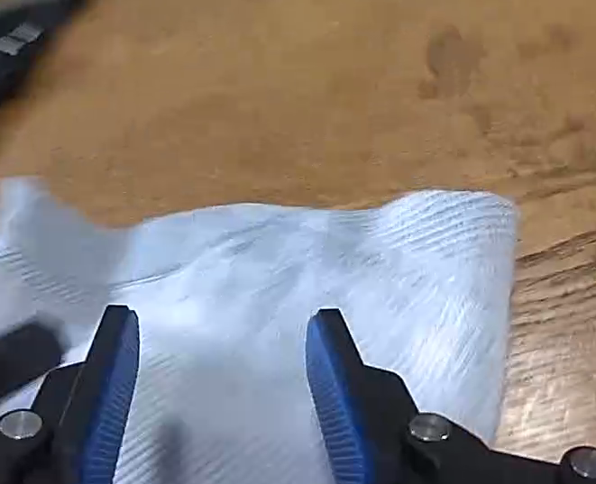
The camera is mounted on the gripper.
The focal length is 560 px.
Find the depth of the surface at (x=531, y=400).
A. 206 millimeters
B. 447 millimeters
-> A
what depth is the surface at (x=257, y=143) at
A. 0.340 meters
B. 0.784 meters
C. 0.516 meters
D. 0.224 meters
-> A
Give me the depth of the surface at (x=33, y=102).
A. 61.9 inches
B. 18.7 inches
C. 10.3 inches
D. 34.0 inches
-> B
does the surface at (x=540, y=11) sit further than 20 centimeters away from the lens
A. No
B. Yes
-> B
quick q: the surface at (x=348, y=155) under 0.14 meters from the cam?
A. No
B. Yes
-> A
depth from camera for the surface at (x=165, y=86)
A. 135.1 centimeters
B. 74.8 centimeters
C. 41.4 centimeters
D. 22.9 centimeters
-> C
